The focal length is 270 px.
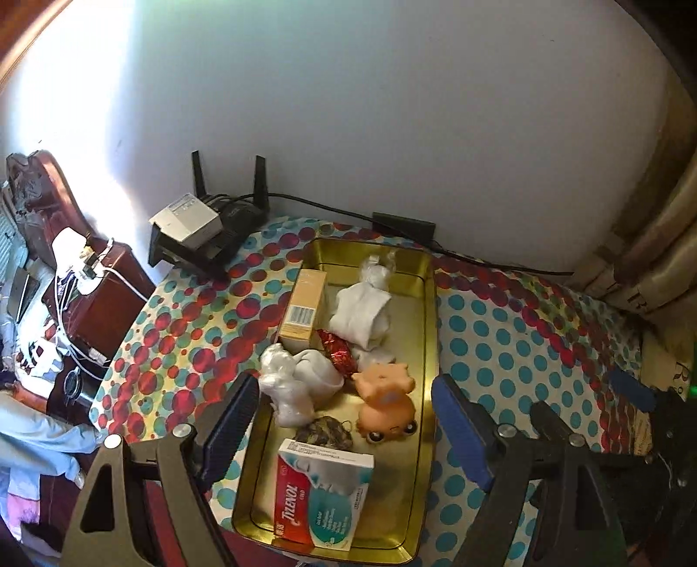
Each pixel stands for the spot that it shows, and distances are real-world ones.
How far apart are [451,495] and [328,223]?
430 mm

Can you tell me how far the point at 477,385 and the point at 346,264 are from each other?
237 mm

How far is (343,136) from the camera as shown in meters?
0.329

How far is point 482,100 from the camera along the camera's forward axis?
0.744ft

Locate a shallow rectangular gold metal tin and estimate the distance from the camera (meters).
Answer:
(425,332), 0.317 meters

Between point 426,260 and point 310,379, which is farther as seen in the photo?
point 426,260

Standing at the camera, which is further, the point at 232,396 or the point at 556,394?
the point at 556,394

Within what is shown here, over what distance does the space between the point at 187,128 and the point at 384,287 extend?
1.480 feet

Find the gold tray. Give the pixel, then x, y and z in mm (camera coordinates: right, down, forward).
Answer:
(429, 305), at (103, 10, 312)

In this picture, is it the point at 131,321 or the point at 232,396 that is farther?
the point at 131,321

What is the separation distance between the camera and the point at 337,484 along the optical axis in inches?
6.54

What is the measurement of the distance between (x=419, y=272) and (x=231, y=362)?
0.269m

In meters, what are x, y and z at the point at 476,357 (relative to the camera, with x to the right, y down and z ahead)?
(0.165, 0.075, 0.301)

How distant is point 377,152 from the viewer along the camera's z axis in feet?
1.103

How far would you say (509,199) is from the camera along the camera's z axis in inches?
12.41

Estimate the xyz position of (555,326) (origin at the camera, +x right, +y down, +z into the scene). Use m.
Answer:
(0.328, 0.045, 0.319)

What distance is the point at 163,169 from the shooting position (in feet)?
1.445

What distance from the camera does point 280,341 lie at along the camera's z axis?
0.835 ft

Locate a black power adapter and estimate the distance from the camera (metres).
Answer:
(403, 225), 0.413 metres

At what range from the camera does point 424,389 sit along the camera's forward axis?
0.902ft
